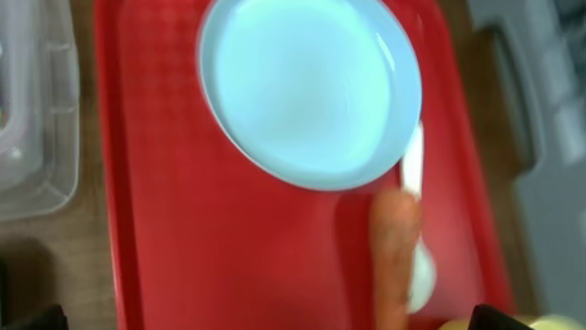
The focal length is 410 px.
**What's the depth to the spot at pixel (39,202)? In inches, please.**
roughly 9.8 in

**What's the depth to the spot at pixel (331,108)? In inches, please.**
roughly 13.3 in

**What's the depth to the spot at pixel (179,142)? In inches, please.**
roughly 11.4 in

